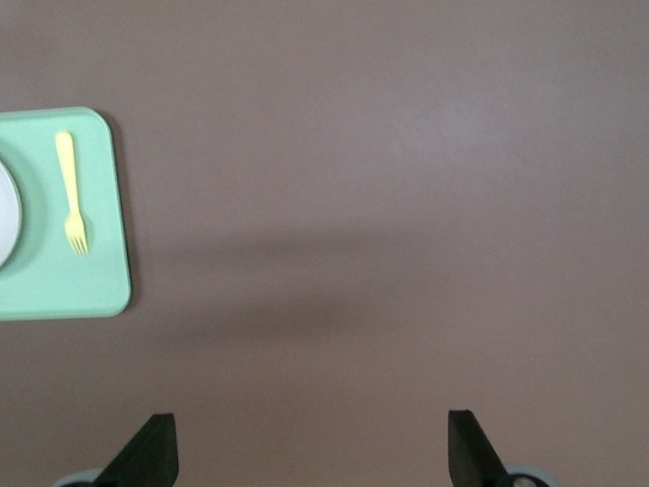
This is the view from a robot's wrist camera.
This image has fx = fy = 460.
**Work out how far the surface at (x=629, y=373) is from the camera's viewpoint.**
22.2 inches

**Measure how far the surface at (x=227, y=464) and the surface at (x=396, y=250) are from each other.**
15.1 inches

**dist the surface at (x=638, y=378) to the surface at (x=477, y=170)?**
13.3 inches

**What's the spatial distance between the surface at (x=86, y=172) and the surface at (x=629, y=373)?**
29.0 inches

